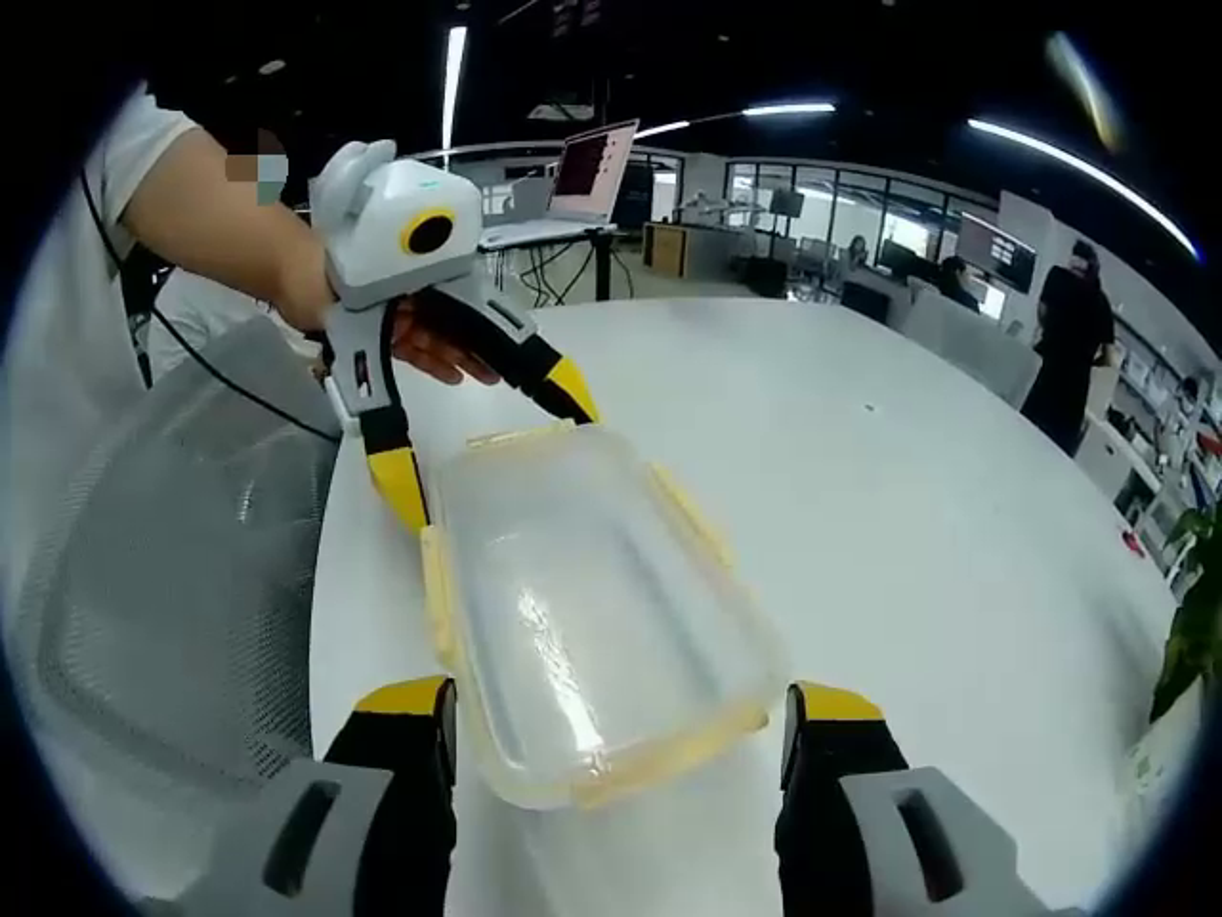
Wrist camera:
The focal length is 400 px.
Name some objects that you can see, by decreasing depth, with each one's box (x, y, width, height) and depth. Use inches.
computer monitor: [769, 189, 37, 29], 138.9 in
computer monitor: [878, 239, 61, 46], 122.9 in
laptop: [479, 120, 161, 132], 27.3 in
computer monitor: [548, 120, 90, 102], 26.1 in

